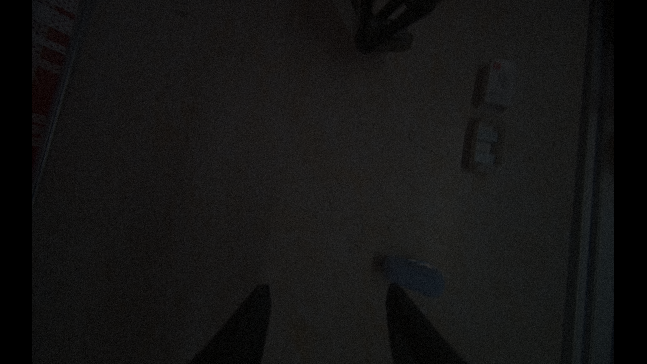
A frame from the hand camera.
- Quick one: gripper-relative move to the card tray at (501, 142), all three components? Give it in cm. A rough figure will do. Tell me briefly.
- That's 21 centimeters right, 1 centimeter up and 18 centimeters forward.
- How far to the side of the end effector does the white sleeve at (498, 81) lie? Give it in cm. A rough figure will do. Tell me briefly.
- Approximately 21 centimeters right.
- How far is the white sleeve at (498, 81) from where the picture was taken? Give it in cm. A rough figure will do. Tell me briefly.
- Looks like 25 centimeters.
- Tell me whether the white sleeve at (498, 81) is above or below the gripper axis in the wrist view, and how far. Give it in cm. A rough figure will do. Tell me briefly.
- Jog 8 centimeters up.
